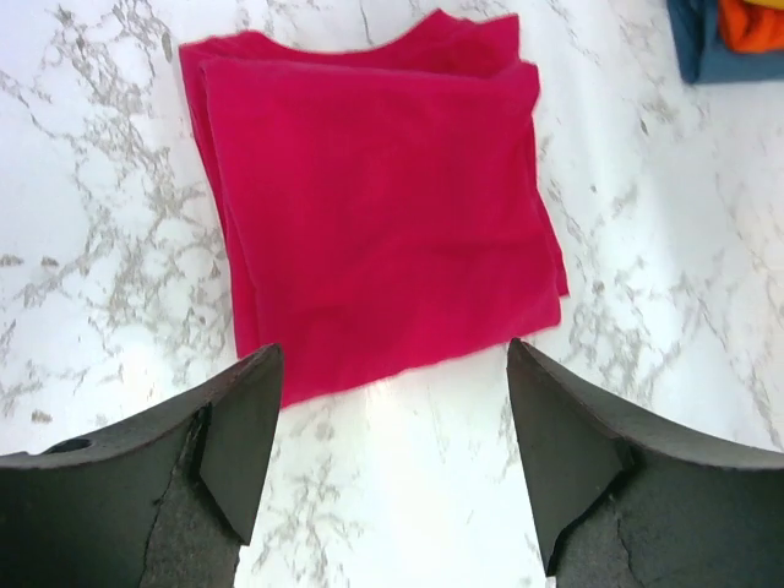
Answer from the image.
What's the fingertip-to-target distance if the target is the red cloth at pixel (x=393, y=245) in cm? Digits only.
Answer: 17.1
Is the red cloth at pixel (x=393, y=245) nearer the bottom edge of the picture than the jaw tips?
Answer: no
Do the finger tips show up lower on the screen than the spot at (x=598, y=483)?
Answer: no
